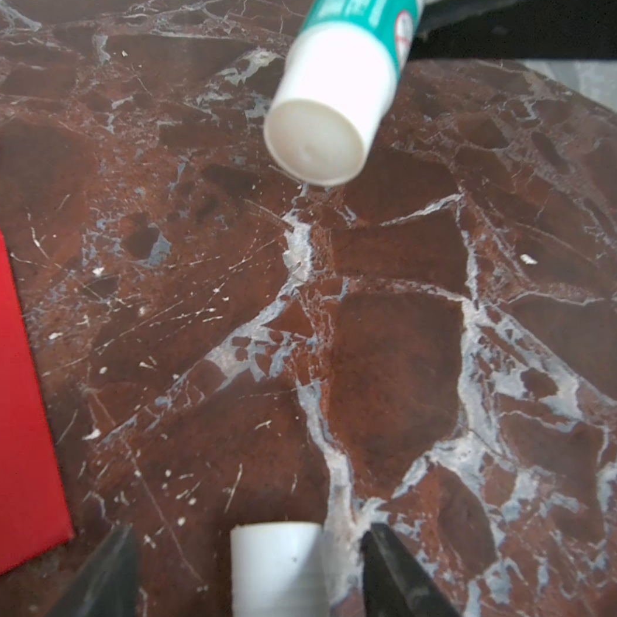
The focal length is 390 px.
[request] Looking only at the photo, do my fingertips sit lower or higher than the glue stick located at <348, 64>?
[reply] lower
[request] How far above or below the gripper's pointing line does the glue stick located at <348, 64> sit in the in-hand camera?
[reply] up: 3.7 in
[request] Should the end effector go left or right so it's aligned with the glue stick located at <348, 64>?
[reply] right
